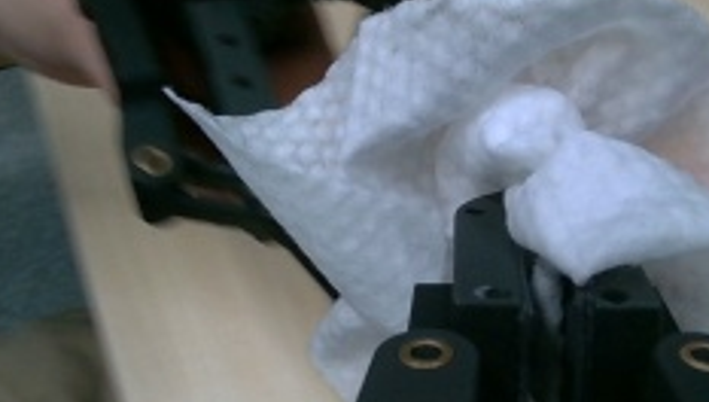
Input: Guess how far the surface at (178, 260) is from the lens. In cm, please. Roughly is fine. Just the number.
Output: 28
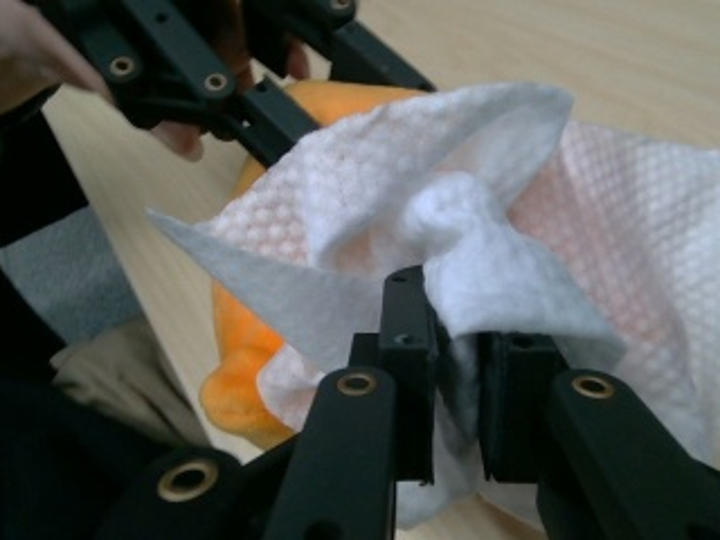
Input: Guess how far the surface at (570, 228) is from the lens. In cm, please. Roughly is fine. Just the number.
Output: 12
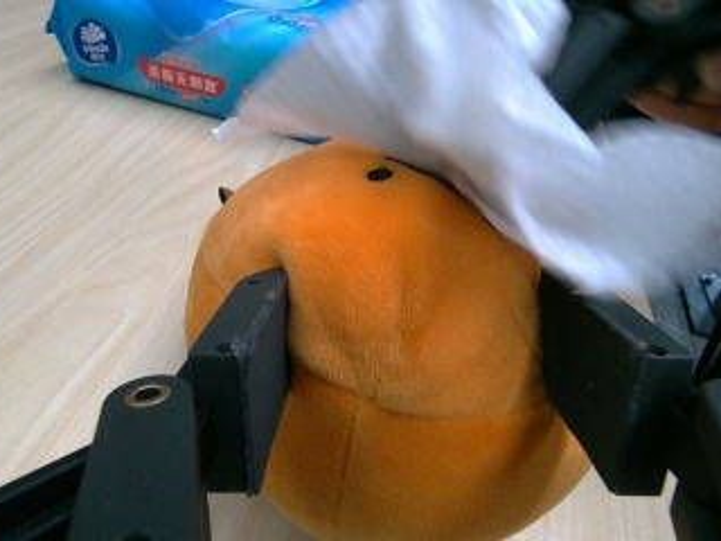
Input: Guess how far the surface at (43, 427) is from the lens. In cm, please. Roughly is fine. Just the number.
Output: 16
